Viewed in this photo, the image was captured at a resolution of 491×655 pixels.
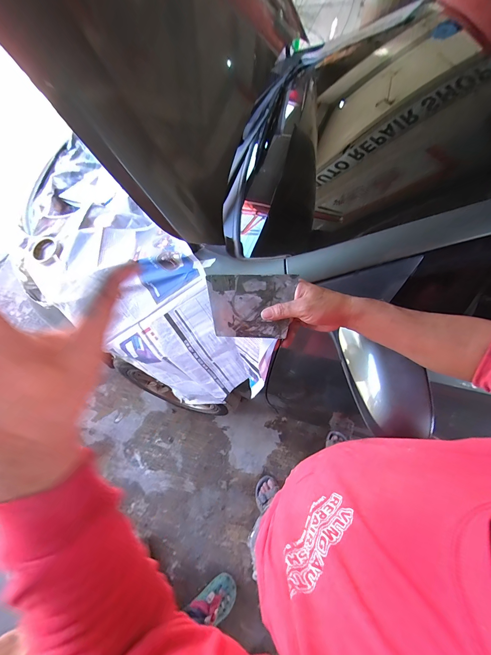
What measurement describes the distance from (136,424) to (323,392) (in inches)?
38.49

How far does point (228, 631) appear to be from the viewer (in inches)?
40.29

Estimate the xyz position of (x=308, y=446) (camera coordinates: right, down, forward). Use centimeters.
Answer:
(30.3, 57.2, 138.1)

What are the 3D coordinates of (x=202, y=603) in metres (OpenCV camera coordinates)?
(-0.161, 1.018, 1.061)

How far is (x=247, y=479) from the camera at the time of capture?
1307mm

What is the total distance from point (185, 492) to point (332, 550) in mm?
1232

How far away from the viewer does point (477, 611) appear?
150mm

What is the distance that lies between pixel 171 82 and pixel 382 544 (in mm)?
1921

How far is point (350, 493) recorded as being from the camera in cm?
29.9

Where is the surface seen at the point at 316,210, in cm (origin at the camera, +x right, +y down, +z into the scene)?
(33.2, -54.9, 134.9)

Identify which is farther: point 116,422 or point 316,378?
point 116,422

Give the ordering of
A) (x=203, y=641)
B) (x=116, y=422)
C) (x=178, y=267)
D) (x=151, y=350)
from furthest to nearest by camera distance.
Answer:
1. (x=116, y=422)
2. (x=151, y=350)
3. (x=178, y=267)
4. (x=203, y=641)

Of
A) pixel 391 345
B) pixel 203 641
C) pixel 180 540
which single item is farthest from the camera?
pixel 180 540

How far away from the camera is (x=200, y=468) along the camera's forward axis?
1324 millimetres

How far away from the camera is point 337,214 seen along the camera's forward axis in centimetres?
131.8

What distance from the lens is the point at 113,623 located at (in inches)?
8.03

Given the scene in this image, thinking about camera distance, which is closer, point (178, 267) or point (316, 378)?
point (178, 267)

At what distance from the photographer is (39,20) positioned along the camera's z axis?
61.9cm

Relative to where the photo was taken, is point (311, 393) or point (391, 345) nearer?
point (391, 345)

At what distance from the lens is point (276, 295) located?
1.462ft

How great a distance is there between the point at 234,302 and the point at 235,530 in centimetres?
117.5

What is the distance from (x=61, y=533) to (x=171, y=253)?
62.0 centimetres

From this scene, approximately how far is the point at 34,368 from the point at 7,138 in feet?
5.32
